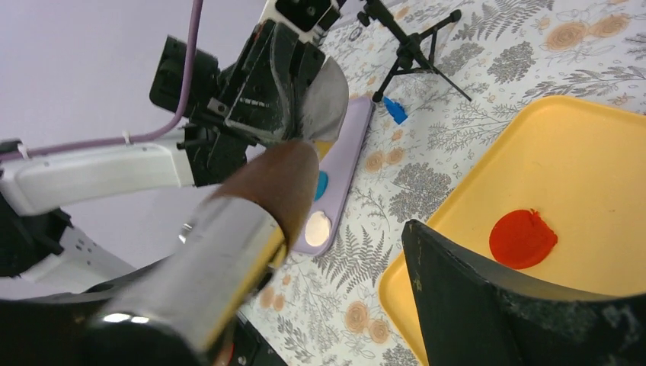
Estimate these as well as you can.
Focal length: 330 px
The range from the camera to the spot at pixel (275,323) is 0.541 m.
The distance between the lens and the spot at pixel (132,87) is 0.729 m.
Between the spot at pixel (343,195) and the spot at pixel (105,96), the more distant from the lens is the spot at pixel (105,96).
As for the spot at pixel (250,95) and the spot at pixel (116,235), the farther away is the spot at pixel (116,235).
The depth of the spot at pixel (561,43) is 0.386 m.
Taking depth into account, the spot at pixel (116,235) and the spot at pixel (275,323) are 0.462 m apart.
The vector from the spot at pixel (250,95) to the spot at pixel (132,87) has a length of 0.598 m.
